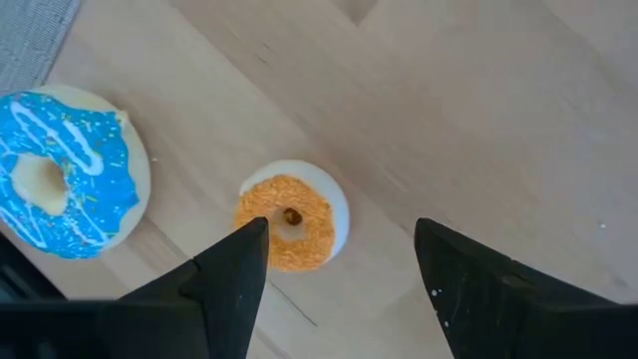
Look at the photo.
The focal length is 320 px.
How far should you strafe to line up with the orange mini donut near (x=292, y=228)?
left 22 mm
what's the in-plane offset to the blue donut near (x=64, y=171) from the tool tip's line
left 123 mm, up 8 mm
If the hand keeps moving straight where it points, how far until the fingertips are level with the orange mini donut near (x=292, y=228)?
26 mm
